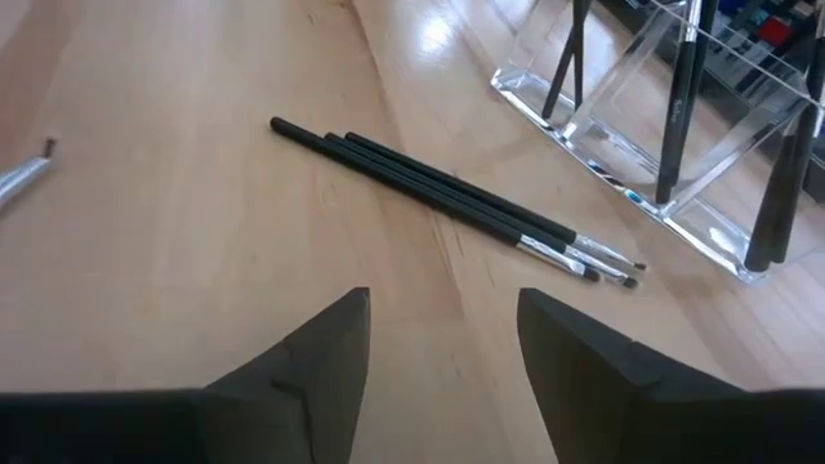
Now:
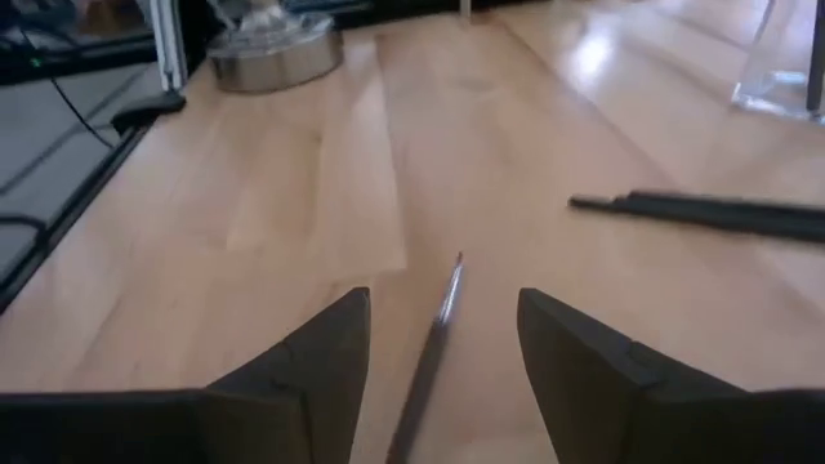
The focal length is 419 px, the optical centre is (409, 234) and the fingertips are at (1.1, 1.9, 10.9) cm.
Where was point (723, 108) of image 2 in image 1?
[483, 87]
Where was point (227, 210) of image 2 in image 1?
out of view
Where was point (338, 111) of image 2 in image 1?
out of view
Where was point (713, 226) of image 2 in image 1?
[407, 195]
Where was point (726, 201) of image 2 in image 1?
[430, 171]
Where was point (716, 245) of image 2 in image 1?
[404, 216]
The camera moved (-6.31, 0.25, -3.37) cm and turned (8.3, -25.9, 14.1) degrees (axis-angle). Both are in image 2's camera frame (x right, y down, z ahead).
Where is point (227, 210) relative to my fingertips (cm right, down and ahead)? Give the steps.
Same point in image 1: out of view, so can't triangulate
Depth ≈ 24.1 cm
Right of the camera = (x - centre x) · depth / focal length = (227 - 409) · 24.1 / 419 = -10.5 cm
Down from the camera = (y - centre y) · depth / focal length = (210 - 234) · 24.1 / 419 = -1.4 cm
From the fingertips = (right, down, depth) - fingertips = (-10.5, -1.4, 24.1) - (1.1, 1.9, 10.9) = (-11.6, -3.3, 13.2) cm
Between the fingers? no
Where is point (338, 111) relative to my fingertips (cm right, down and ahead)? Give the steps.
Same point in image 1: out of view, so can't triangulate
Depth ≈ 32.6 cm
Right of the camera = (x - centre x) · depth / focal length = (338 - 409) · 32.6 / 419 = -5.5 cm
Down from the camera = (y - centre y) · depth / focal length = (111 - 234) · 32.6 / 419 = -9.6 cm
From the fingertips = (right, down, depth) - fingertips = (-5.5, -9.6, 32.6) - (1.1, 1.9, 10.9) = (-6.6, -11.5, 21.7) cm
Between the fingers? no
